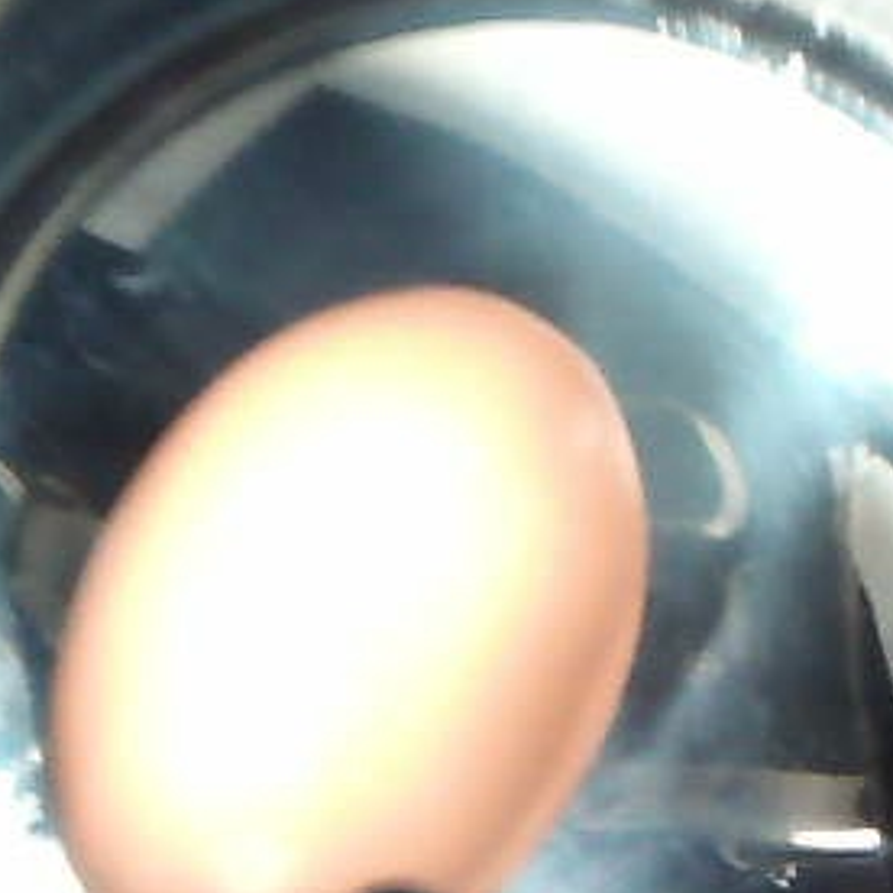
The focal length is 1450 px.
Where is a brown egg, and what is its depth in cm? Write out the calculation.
Location: (357, 619)
Opposite edges: (107, 527), (584, 766)
Span in pixels = √((584 − 107)² + (766 − 527)²) = 534 px
True span ≈ 3.9 cm
Depth = focal length × true span / span in pixels = 1450 × 3.9 / 534 = 10.6 cm
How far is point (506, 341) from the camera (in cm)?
10.7
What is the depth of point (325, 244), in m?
0.160
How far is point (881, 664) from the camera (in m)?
0.122
